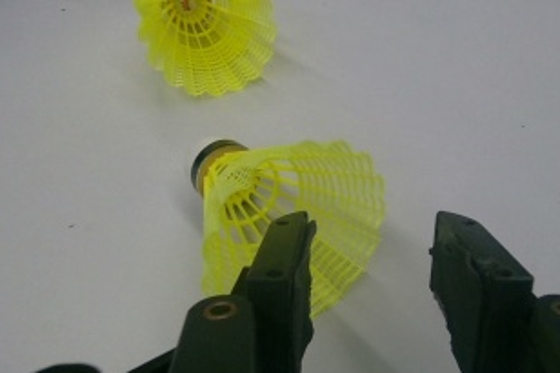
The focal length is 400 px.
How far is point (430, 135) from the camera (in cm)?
19.6
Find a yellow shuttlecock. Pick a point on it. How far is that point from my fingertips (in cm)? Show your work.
Where the fingertips would meet: at (370, 241), depth ≈ 11.2 cm
Yellow shuttlecock: at (208, 37), depth ≈ 22.5 cm
Forward = object depth - fingertip depth = 22.5 - 11.2 = 11.3 cm
Right of the fingertips ≈ -8.4 cm
Down from the fingertips ≈ -11.0 cm
Straight-line distance = √(forward² + right² + down²) = √(11.3² + (-8.4)² + (-11.0)²) = 17.9 cm
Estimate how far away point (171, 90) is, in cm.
21.3
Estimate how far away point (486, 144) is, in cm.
19.4
